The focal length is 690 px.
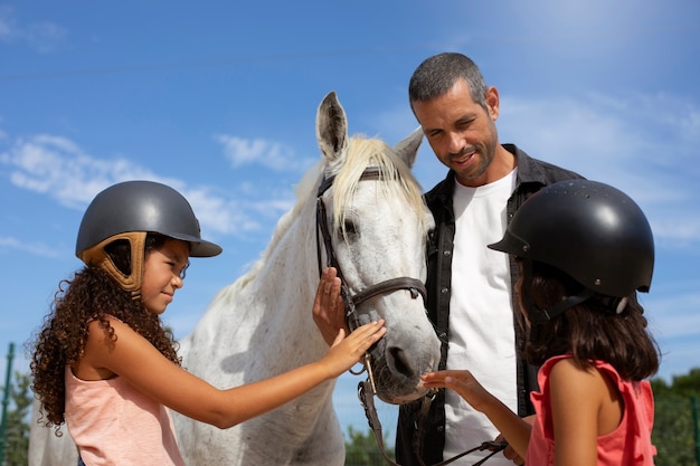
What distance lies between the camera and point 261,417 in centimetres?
328

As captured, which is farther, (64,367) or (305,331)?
(305,331)

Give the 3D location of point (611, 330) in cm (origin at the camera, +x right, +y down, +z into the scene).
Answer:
(76, 28, 202)

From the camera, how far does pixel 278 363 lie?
3.33 metres

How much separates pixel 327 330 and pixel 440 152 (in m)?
0.94

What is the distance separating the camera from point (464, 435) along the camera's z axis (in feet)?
9.52

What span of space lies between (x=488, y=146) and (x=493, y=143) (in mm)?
41

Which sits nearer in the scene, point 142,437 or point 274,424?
point 142,437

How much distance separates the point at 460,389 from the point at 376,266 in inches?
25.2

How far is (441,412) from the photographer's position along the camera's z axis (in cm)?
296

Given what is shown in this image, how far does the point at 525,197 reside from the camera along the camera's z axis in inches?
121

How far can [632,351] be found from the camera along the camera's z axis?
198cm

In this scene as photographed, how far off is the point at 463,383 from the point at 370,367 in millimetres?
450

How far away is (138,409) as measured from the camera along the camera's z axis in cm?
245

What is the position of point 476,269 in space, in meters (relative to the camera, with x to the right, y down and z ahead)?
(0.56, 0.16, 3.05)

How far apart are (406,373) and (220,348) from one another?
1.28 meters

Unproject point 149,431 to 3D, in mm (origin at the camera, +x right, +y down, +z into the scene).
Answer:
(-710, 704, 2445)

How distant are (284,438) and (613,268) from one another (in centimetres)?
183

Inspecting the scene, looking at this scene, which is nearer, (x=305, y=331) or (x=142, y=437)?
(x=142, y=437)

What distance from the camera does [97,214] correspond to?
274 cm

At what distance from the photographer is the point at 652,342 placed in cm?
207
